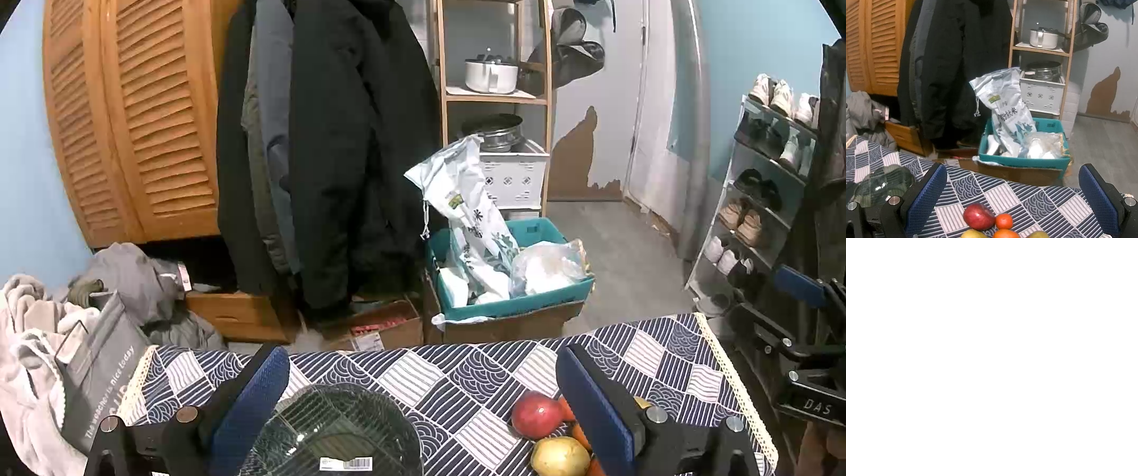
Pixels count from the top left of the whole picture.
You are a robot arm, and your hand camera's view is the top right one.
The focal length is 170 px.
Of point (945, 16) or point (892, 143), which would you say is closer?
point (945, 16)

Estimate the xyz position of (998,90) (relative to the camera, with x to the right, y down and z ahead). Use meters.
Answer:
(0.023, -0.112, 0.658)

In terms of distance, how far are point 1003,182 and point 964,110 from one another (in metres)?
0.410

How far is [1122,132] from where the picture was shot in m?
1.314

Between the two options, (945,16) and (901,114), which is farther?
(901,114)

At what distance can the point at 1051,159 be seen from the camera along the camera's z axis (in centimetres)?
58.4

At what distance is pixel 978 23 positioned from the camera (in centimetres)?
65.9

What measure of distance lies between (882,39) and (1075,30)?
40.79 inches

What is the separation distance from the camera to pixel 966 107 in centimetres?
76.2

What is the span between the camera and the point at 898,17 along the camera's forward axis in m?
0.649

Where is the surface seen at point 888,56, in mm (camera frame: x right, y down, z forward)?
(-592, -337, 779)

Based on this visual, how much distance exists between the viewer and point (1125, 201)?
58 millimetres

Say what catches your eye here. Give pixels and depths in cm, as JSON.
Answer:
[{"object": "tabletop", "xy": [1048, 202], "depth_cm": 40.8}]

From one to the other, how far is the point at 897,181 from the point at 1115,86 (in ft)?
6.019

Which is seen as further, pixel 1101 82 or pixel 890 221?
pixel 1101 82

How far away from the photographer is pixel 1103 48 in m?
1.216

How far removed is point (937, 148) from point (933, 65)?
21.92 inches

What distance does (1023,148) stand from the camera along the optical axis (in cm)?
64.9
